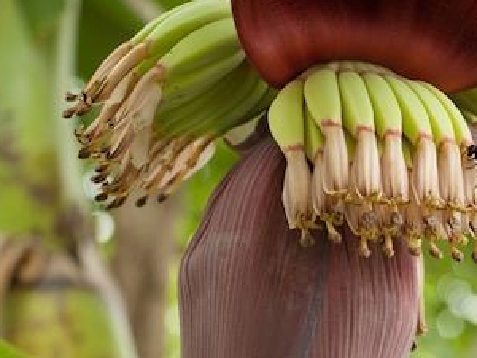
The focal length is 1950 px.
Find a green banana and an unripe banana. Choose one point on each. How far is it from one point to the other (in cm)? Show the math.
Green banana: pixel (294, 156), depth ≈ 101.3 cm
Unripe banana: pixel (361, 136), depth ≈ 100.4 cm
Difference across the image ≈ 3.6 cm
Depth difference = 101.3 − 100.4 = 0.9 cm
Straight-line distance = √(difference across the image² + depth difference²) = √(3.6² + 0.9²) = 3.7 cm
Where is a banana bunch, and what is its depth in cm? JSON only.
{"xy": [382, 161], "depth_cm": 101.3}
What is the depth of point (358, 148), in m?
1.004
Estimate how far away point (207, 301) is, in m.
0.999
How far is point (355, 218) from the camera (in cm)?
100.1
